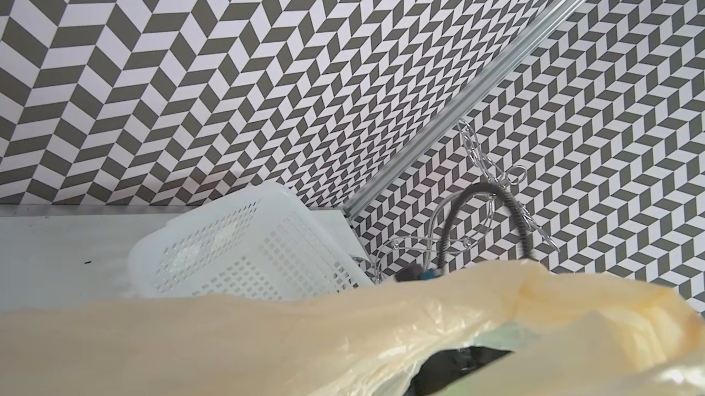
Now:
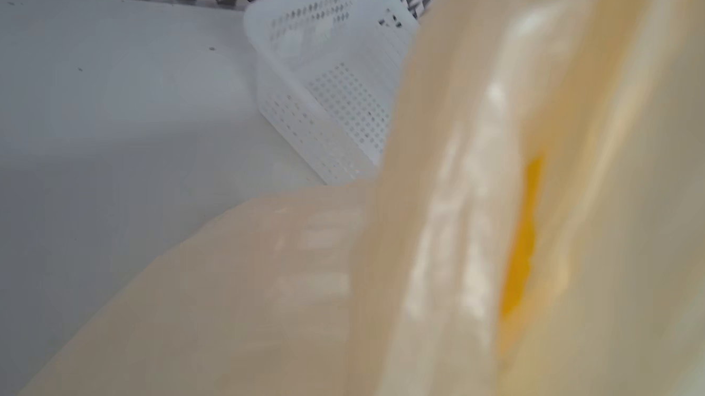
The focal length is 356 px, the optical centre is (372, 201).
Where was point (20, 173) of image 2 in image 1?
out of view
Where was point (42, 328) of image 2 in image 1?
out of view
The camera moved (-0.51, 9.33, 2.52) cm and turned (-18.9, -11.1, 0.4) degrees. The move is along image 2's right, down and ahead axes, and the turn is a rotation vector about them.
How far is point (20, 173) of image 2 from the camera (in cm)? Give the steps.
Match in image 1: out of view, so can't triangulate
Estimated depth ≈ 27.1 cm
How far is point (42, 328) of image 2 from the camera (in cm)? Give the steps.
Match in image 1: out of view, so can't triangulate
Estimated depth ≈ 24.2 cm
